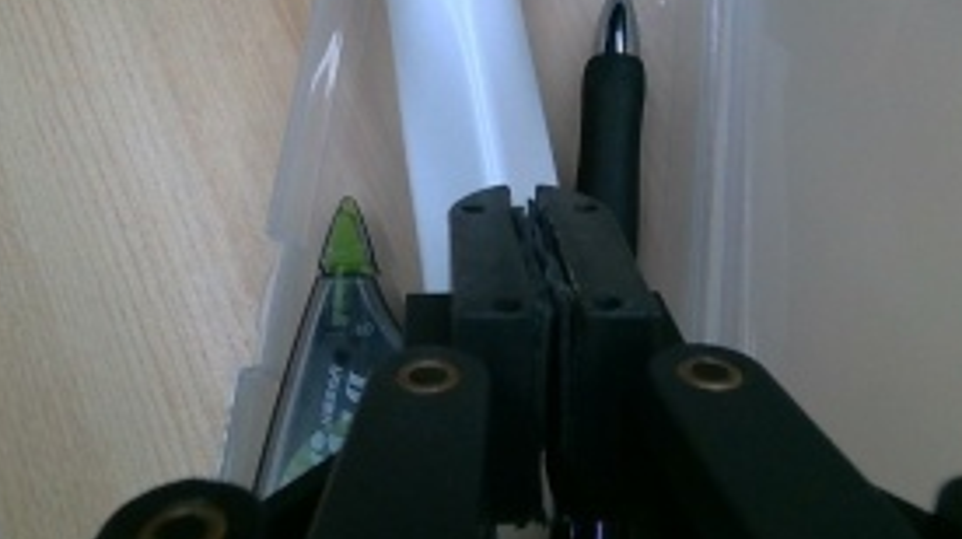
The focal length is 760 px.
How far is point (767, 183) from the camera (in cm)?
14.6
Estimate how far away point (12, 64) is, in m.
0.154
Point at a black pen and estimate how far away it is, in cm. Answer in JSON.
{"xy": [613, 117], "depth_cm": 13.9}
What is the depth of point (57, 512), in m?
0.132
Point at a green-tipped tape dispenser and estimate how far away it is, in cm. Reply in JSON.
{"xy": [334, 341], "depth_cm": 13.2}
